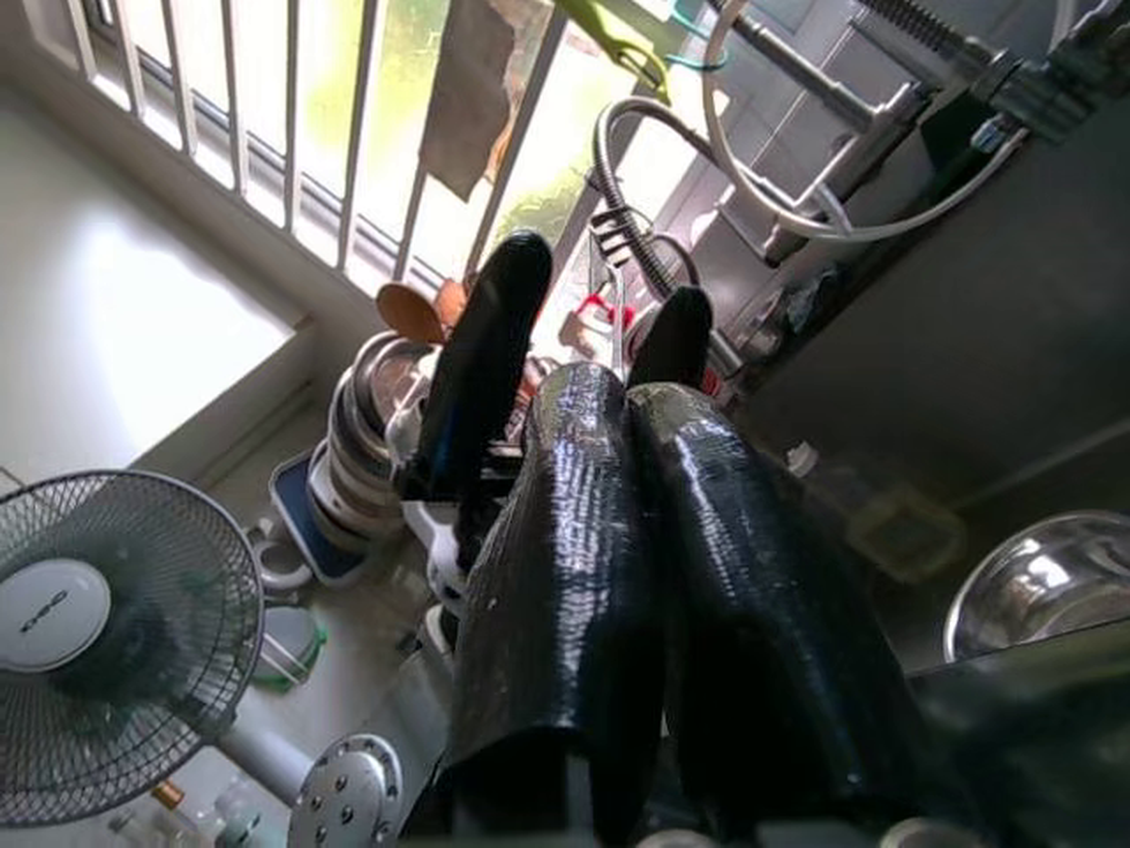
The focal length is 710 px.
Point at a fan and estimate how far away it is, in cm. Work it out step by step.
Position in the image: (106, 663)
Edge pixels: (122, 472), (154, 785)
Size in the image = √((154 - 122)² + (785 - 472)²) = 315 px
Real size ≈ 34.3 cm
Depth = focal length × real size / size in the image = 710 × 34.3 / 315 = 77.3 cm
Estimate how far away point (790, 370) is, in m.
0.655
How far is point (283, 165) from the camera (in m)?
1.091
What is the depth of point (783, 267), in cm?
66.5
